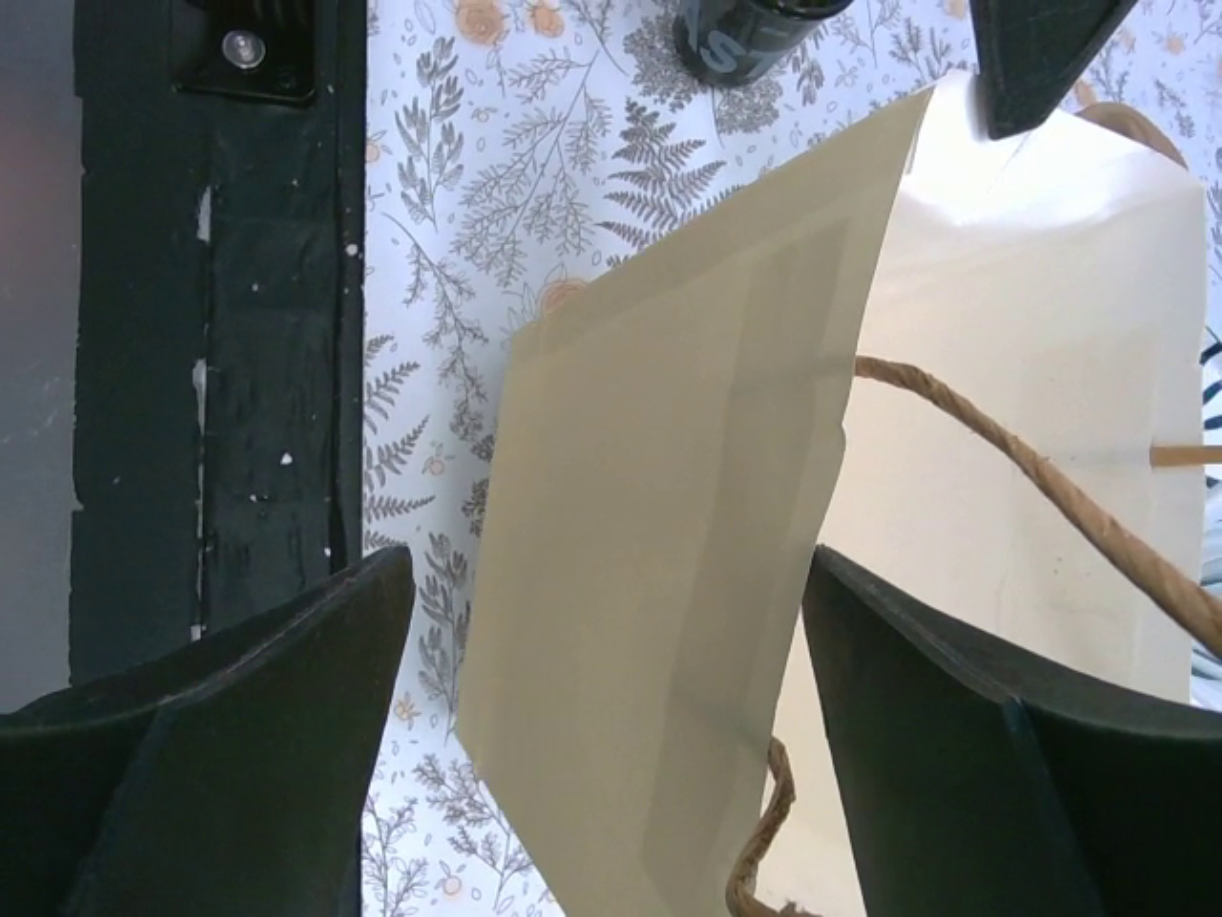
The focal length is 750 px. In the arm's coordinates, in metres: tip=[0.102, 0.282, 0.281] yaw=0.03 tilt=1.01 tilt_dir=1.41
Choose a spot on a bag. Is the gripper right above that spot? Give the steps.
Bag: at (613, 812)
Going straight down, the gripper lands at: (472, 554)
Gap right in the picture ≈ 0.015 m
Gap up in the picture ≈ -0.063 m
Picture right, in the arm's axes = (cos(yaw), sin(yaw)) = (cos(0.03), sin(0.03)) = (1.000, 0.030)
Picture up, in the arm's axes = (-sin(yaw), cos(yaw)) = (-0.030, 1.000)
Move = gap right × picture right + gap up × picture up = 0.015 × (1.000, 0.030) + (-0.063) × (-0.030, 1.000) = (0.017, -0.063) m
Target = tip + move = (0.102, 0.282) + (0.017, -0.063) = (0.119, 0.219) m
Length of the move = √(0.017² + (-0.063)²) = 0.065 m
Lined up (within 0.02 m)? 0.065 ≥ 0.02, so no
